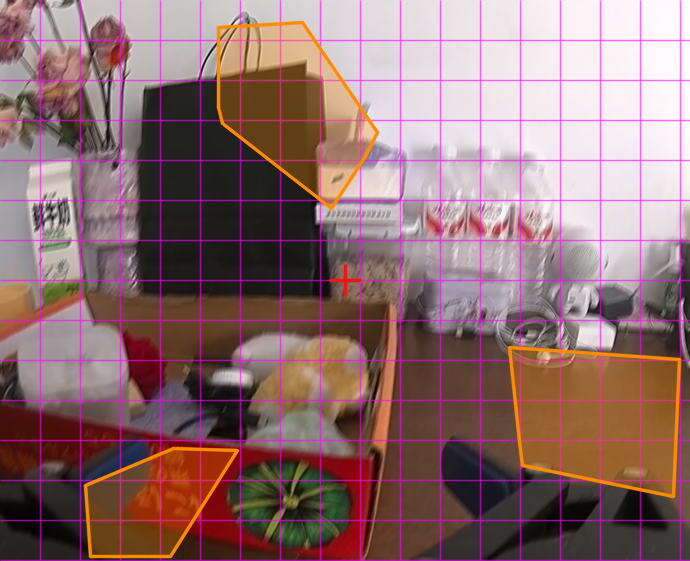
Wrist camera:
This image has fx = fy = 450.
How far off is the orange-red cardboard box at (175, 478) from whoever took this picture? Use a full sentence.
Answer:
The orange-red cardboard box at (175, 478) lies at roughly 18.7 centimetres from the camera.
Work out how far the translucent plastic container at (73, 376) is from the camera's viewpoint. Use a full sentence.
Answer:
Seen from the camera, the translucent plastic container at (73, 376) lies at a depth of 19.9 centimetres.
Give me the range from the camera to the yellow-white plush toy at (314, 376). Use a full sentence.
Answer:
The camera sees the yellow-white plush toy at (314, 376) at a depth of 28.6 centimetres.
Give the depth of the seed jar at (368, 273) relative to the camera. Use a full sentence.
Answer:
Measured from the camera, the seed jar at (368, 273) is 54.4 centimetres away.
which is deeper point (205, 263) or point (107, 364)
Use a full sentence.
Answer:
Looking at point (205, 263) and point (107, 364), the one further back is point (205, 263).
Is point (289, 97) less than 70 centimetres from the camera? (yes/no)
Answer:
yes
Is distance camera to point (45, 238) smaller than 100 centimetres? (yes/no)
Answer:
yes
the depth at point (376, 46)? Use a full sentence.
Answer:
From the lens, point (376, 46) is about 58.9 centimetres away.
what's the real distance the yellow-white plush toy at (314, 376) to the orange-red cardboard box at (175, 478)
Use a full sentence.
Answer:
The yellow-white plush toy at (314, 376) and the orange-red cardboard box at (175, 478) are 12.0 centimetres apart.
